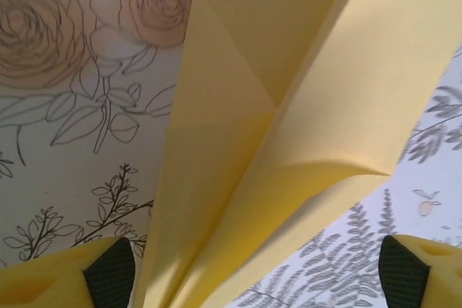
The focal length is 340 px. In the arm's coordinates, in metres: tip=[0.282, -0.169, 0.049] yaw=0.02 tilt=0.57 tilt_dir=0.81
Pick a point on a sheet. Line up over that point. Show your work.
Sheet: pixel (315, 94)
Going straight down, the gripper lands at: (240, 237)
Offset right in the picture ≈ 0.024 m
Offset up in the picture ≈ 0.044 m
Picture right, in the arm's axes = (cos(yaw), sin(yaw)) = (cos(0.02), sin(0.02)) = (1.000, 0.020)
Picture up, in the arm's axes = (-sin(yaw), cos(yaw)) = (-0.020, 1.000)
Move = offset right * picture right + offset up * picture up = 0.024 * (1.000, 0.020) + 0.044 * (-0.020, 1.000) = (0.023, 0.044) m
Target = tip + move = (0.282, -0.169) + (0.023, 0.044) = (0.305, -0.125) m
Distance to move = sqrt(0.023^2 + 0.044^2) = 0.050 m
Lined up before the move (within 0.02 m)? 0.050 >= 0.02, so no
